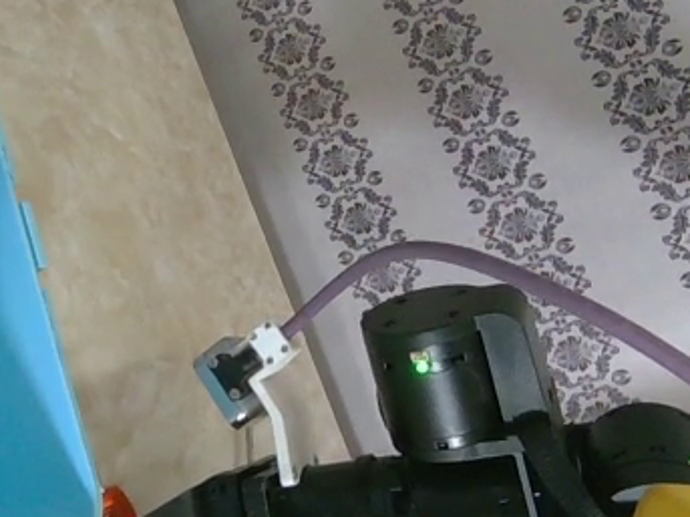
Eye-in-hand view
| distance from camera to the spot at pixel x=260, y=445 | 23.3 in. |
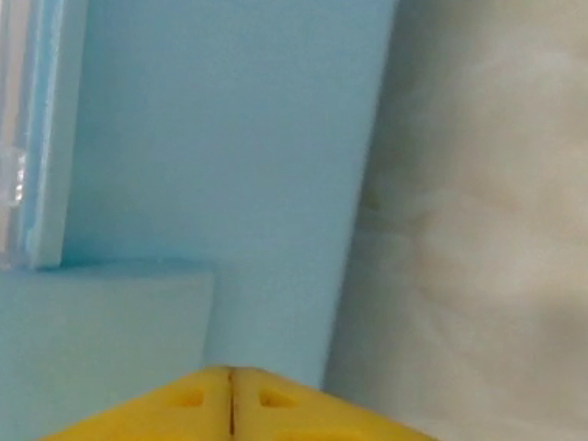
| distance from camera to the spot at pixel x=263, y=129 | 4.6 in. |
